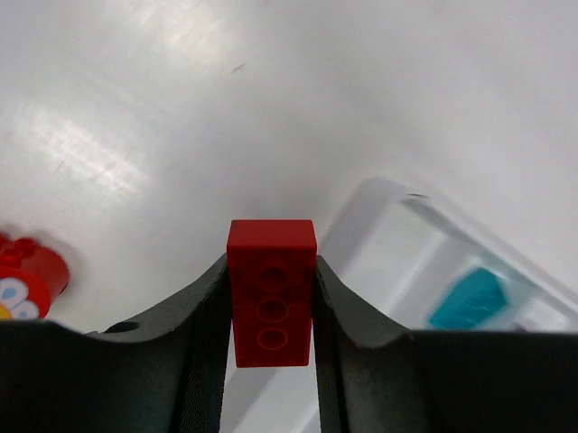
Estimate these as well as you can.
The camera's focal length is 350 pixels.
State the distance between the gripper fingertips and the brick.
About 19mm.
